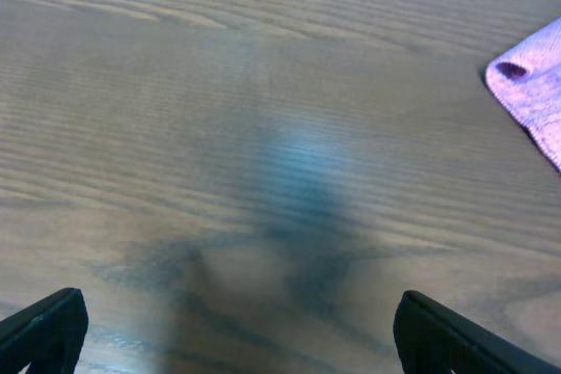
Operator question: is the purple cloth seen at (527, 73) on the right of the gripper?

yep

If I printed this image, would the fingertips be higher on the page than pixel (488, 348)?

yep

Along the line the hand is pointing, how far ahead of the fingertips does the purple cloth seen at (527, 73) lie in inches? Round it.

9

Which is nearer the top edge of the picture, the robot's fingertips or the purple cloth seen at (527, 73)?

the purple cloth seen at (527, 73)

